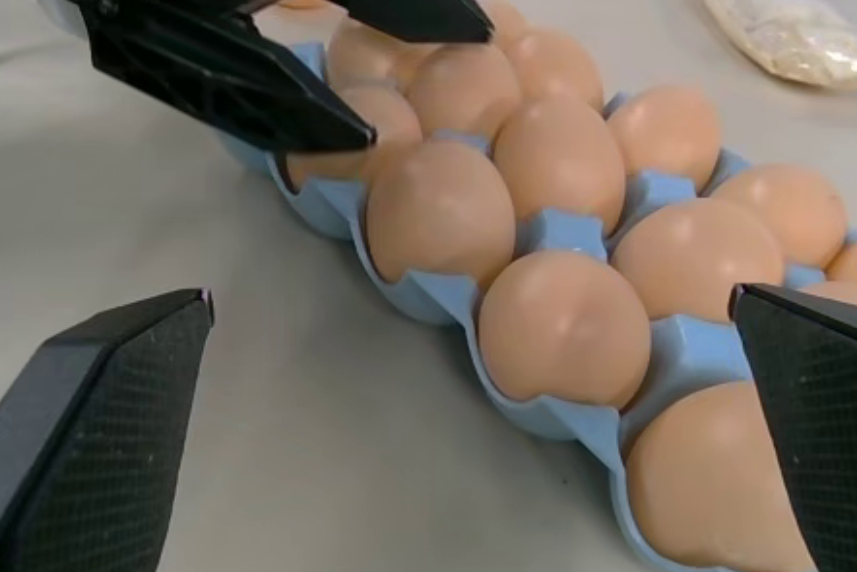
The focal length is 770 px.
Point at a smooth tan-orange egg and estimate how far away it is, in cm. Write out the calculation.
Location: (708, 495)
Opposite edges: (678, 402), (733, 569)
Span in pixels = √((733 - 678)² + (569 - 402)²) = 176 px
Physical span ≈ 3.7 cm
Depth = focal length · physical span / span in pixels = 770 · 3.7 / 176 = 16.2 cm
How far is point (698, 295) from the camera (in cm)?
20.7
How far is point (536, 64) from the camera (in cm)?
28.9
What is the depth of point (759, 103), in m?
0.415
